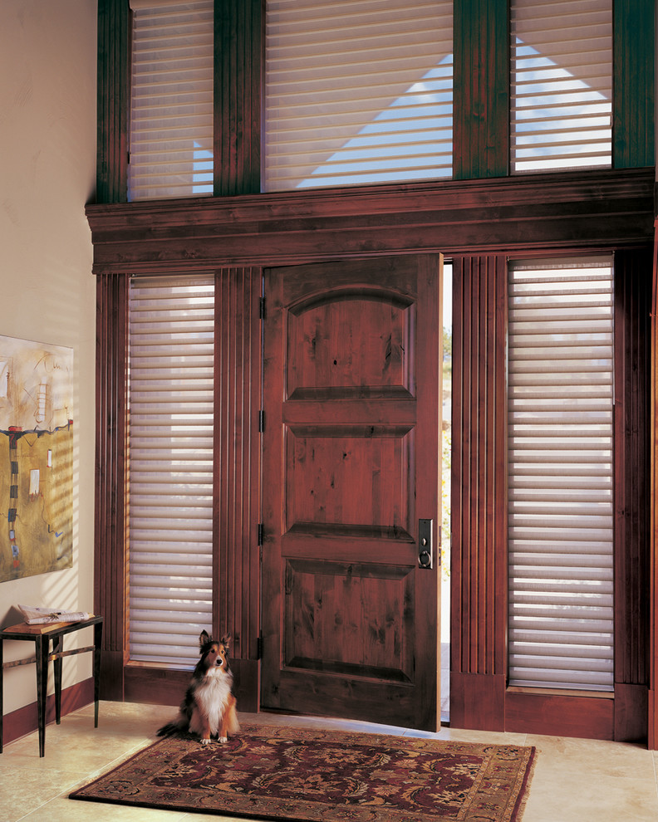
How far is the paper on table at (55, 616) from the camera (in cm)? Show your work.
Endpoints: (16, 608), (93, 616)
Real span ≈ 35.9 cm
Span in the image = √((93 − 16)² + (616 − 608)²) = 77 px
Focal length ≈ 830 px
Distance = focal length × real span ÷ span in the image = 830 × 35.9 ÷ 77 = 387.0 cm
